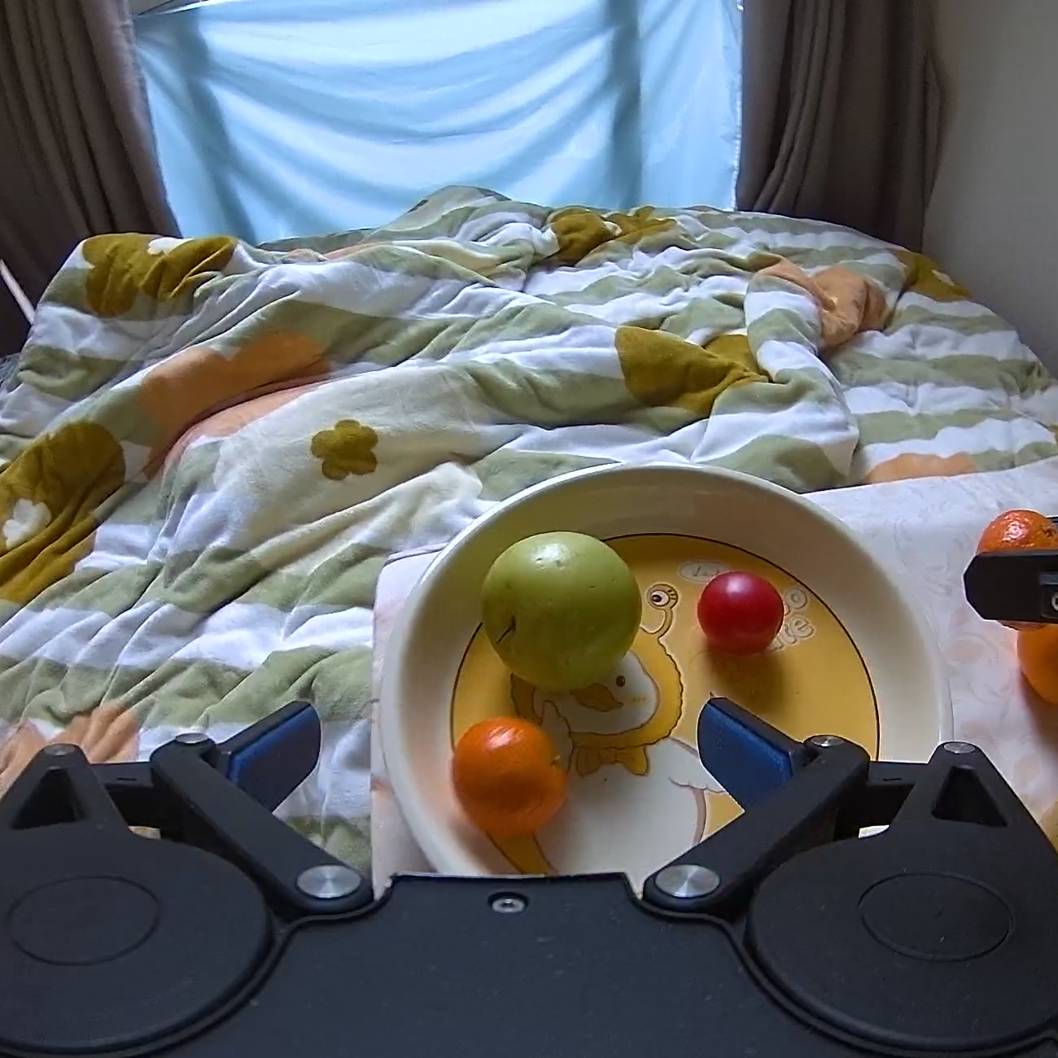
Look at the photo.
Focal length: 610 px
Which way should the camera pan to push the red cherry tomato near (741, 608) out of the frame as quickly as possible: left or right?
Left
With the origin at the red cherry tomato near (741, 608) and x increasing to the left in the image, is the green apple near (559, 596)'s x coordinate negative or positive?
Positive
